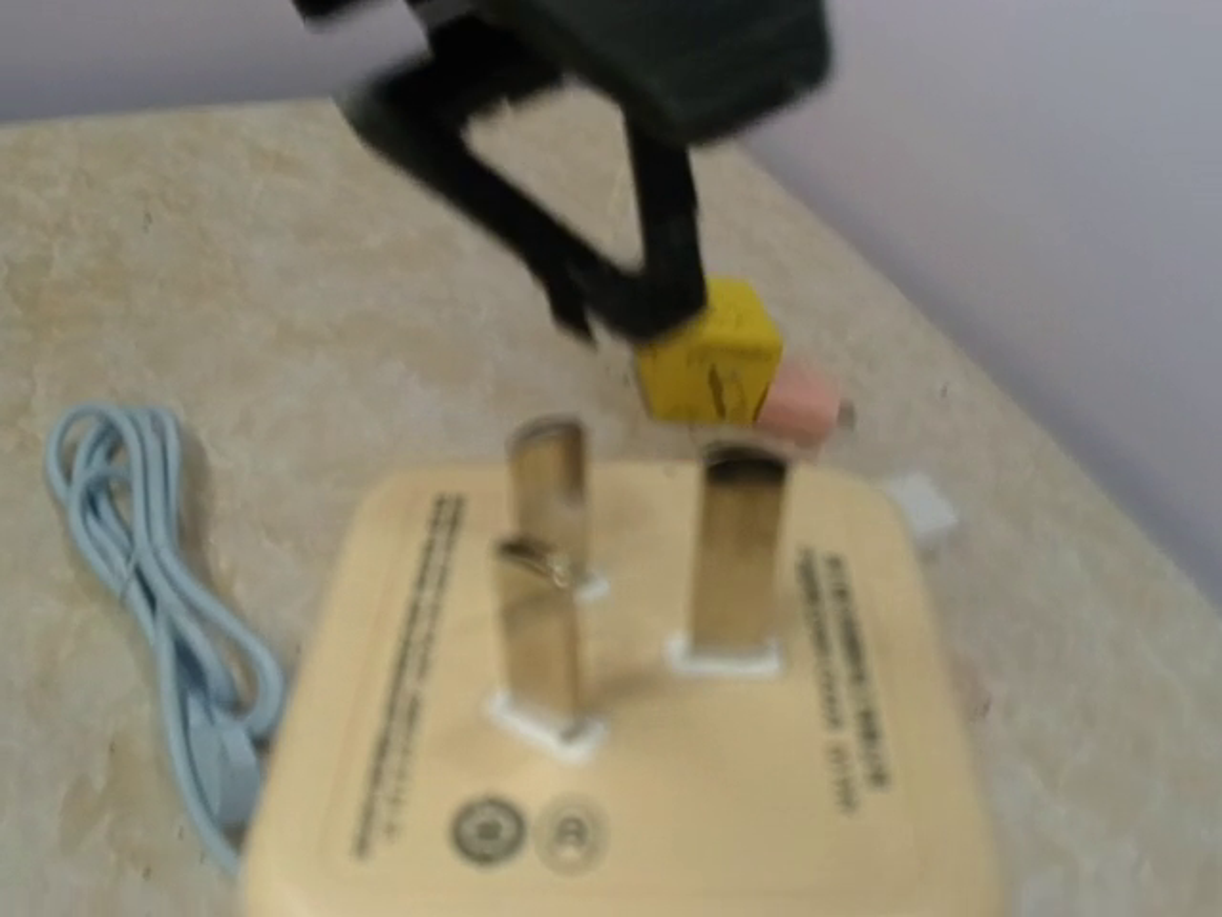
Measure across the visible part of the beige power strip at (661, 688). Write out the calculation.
Real span ≈ 5.2 cm
Opposite edges: (296, 688), (949, 688)
Span in the image = 949 − 296 = 653 px
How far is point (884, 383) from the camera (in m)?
0.61
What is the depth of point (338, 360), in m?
0.51
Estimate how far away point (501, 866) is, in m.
0.06
